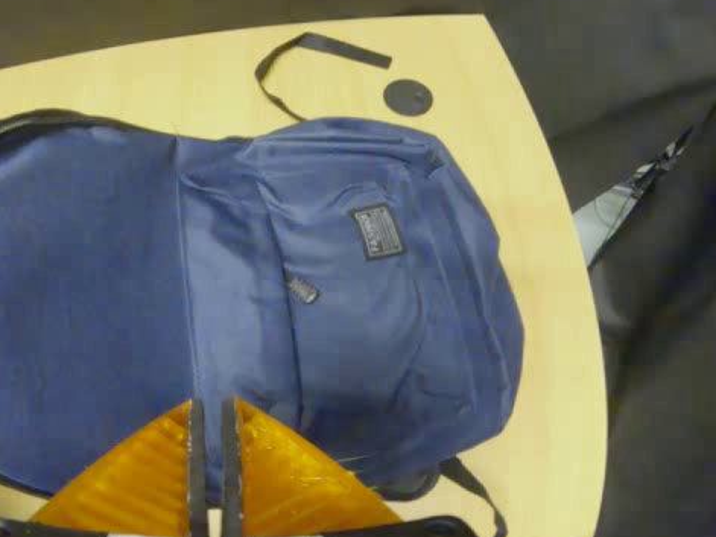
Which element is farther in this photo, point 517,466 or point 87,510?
point 517,466

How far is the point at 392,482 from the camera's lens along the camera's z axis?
0.352m

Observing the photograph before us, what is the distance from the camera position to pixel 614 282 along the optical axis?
1.004 meters

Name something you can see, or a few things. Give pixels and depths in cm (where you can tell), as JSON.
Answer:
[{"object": "wooden table", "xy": [538, 428], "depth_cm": 40.6}, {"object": "small black disc", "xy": [409, 96], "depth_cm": 50.8}, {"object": "loose black strap", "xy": [345, 52], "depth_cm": 52.6}, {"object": "blue schoolbag", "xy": [219, 291]}]

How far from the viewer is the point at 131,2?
0.440m

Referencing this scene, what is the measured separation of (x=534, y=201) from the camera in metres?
0.475

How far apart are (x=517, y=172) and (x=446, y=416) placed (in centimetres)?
27.8

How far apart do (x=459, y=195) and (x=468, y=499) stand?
30.2cm

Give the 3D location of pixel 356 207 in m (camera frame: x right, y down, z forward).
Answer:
(-0.001, -0.058, 0.416)

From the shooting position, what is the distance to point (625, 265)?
962 millimetres

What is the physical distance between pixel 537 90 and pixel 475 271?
43.4 centimetres

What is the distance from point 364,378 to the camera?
37.4 cm

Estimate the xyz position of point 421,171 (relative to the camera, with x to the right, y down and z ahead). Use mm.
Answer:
(59, -94, 425)

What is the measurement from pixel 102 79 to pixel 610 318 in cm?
111.8

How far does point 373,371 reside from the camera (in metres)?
0.377

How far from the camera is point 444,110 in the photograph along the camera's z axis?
50.5 cm

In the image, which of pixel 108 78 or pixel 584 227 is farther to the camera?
pixel 584 227

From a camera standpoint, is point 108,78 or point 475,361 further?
point 108,78
